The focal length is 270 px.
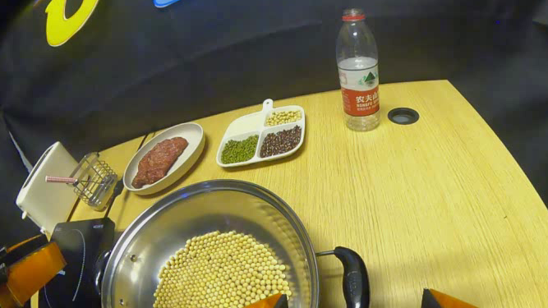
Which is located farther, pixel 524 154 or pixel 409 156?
pixel 524 154

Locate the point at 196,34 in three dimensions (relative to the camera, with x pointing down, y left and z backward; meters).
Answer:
(-0.288, 0.182, -0.494)

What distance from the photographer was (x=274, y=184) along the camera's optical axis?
1.252 feet

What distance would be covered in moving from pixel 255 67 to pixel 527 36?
59.4 centimetres

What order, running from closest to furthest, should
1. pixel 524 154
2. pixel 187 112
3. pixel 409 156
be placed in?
pixel 409 156
pixel 524 154
pixel 187 112

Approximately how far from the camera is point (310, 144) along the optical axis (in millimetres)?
432

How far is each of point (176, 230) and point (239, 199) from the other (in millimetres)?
116

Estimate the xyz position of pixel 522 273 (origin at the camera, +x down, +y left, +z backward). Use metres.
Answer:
(0.130, -0.237, -0.143)

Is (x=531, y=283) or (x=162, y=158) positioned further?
(x=162, y=158)

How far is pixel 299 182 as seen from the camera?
367 mm

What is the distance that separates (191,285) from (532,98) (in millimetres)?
735

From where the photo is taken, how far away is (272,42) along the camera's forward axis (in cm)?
49.6

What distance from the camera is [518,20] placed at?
11.61 inches

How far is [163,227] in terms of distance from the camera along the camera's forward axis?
32.9 centimetres

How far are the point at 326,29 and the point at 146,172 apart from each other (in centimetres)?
47.1

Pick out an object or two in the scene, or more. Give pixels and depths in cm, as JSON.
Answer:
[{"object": "tabletop", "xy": [430, 199], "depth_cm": 26.6}, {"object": "pot", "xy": [209, 273], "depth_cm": 29.1}]

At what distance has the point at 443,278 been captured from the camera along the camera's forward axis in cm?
18.5

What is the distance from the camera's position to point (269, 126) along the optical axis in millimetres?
490
